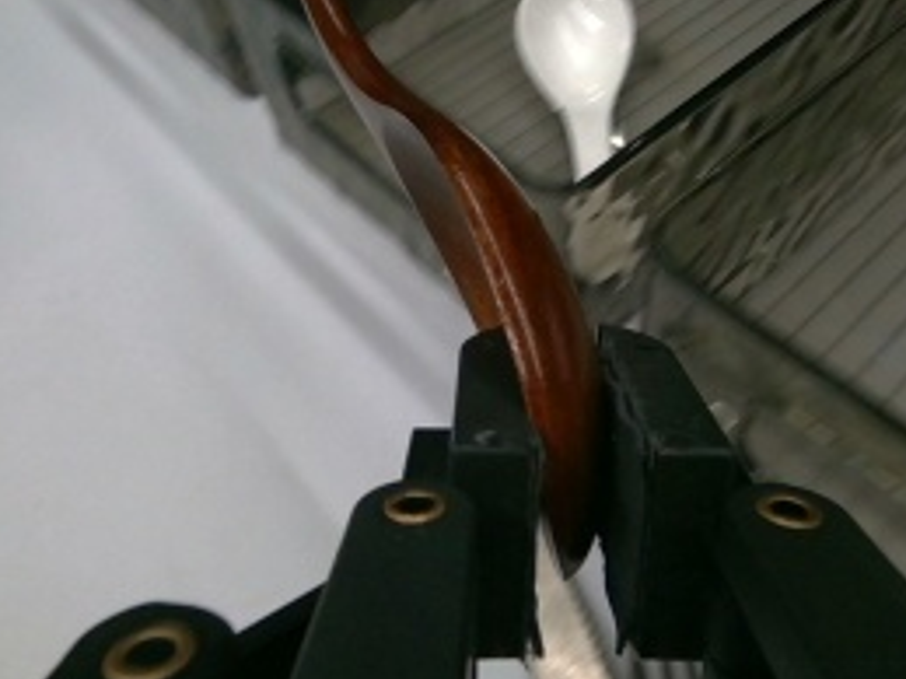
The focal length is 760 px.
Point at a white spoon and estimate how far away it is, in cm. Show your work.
Pixel: (571, 19)
Endpoints: (538, 87), (630, 45)
Apparent size = √((630 − 538)² + (87 − 45)²) = 101 px
Real size ≈ 3.8 cm
Distance from the camera = focal length × real size / apparent size = 760 × 3.8 / 101 = 28.6 cm
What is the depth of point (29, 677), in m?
0.183
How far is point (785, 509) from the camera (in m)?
0.070
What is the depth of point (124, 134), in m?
0.294
